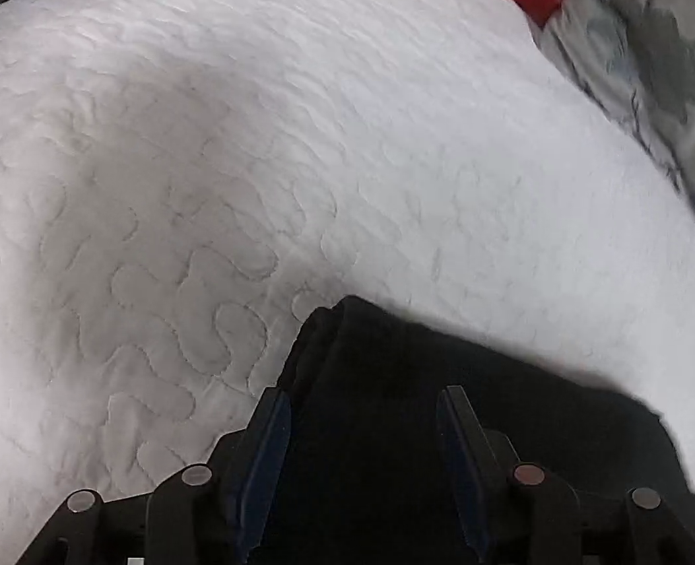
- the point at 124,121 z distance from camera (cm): 14.6
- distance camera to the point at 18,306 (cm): 11.5
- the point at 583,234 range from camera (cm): 23.8
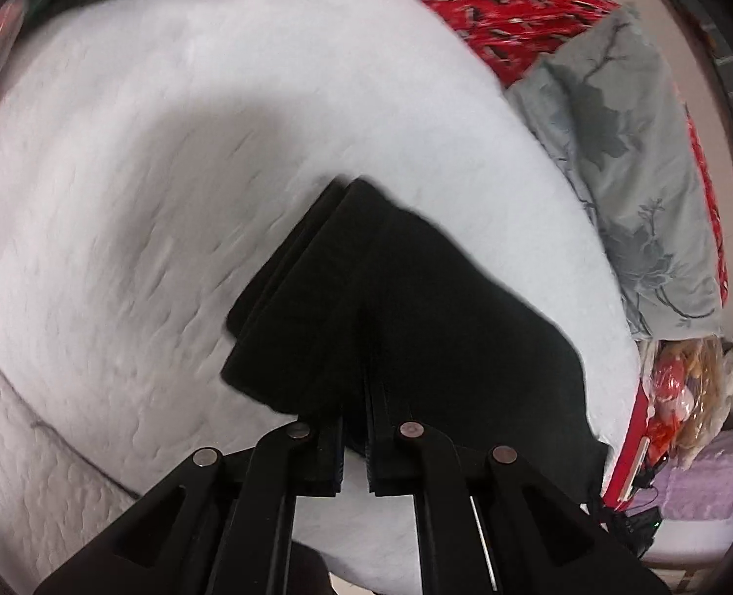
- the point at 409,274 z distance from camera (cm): 15.4
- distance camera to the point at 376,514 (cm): 15.2
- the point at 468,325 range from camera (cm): 16.7
